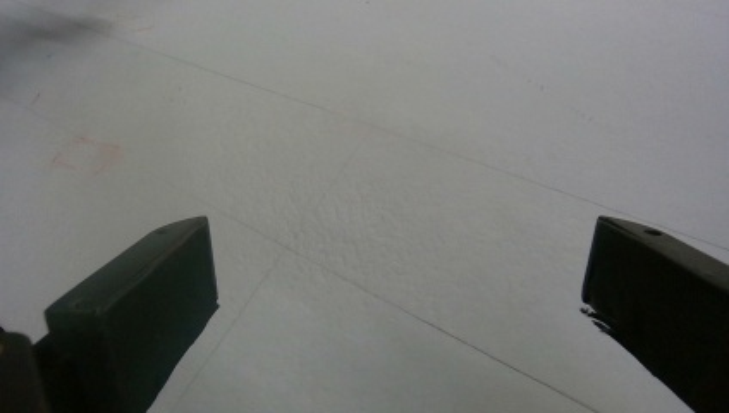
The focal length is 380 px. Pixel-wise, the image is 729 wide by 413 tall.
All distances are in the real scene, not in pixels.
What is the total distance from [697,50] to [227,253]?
0.31 metres

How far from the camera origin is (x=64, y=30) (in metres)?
0.34

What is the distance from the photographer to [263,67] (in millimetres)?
278

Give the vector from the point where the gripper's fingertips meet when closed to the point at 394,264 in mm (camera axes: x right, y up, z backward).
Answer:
(7, -23, -75)

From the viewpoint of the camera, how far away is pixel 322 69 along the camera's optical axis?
269mm

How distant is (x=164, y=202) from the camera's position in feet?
0.74

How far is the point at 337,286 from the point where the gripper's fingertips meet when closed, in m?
0.08

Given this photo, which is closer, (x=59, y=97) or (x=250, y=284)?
(x=250, y=284)

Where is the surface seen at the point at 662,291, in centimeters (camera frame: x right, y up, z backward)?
(5.8, -1.7, -7.2)

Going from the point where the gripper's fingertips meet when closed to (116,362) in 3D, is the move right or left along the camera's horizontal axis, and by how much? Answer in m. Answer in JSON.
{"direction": "left", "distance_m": 0.047}

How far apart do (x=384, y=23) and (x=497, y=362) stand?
247 mm

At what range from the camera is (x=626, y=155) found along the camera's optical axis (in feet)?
0.66

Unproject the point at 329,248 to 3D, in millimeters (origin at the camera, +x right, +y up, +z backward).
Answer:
(-18, -22, -196)

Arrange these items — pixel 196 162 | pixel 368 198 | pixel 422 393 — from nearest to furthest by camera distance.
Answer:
pixel 422 393 → pixel 368 198 → pixel 196 162

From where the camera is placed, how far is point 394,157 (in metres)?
0.22

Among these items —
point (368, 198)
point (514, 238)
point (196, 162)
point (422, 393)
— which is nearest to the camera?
point (422, 393)

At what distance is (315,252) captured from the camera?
0.644ft

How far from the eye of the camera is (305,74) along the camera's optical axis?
0.27 meters

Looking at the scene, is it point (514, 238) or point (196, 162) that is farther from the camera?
point (196, 162)

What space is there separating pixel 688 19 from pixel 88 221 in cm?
40.7

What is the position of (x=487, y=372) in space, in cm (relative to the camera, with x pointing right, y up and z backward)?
(5.3, -7.1, -15.8)

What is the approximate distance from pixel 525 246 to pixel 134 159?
0.806 feet

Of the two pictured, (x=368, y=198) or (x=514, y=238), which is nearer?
(x=514, y=238)

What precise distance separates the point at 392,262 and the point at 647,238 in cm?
12.2

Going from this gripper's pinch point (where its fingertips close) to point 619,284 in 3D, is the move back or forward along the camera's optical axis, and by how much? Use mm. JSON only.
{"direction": "back", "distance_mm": 31}

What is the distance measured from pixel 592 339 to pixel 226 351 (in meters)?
0.17

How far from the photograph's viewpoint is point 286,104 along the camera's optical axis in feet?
0.84
